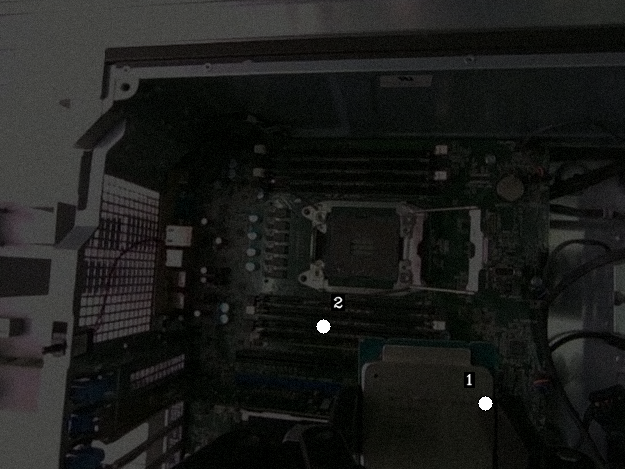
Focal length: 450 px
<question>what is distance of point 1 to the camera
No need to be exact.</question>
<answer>143 millimetres</answer>
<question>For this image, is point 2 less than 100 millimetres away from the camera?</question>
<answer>no</answer>
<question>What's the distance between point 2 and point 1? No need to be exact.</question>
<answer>221 millimetres</answer>
